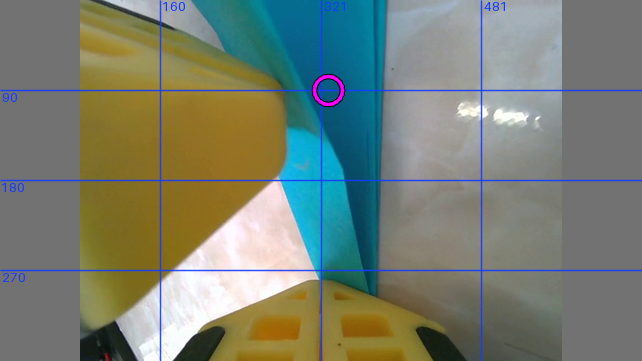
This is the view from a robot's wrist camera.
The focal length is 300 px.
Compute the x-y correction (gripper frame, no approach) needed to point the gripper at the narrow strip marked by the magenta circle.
right 0.1 centimeters, up 6.2 centimeters
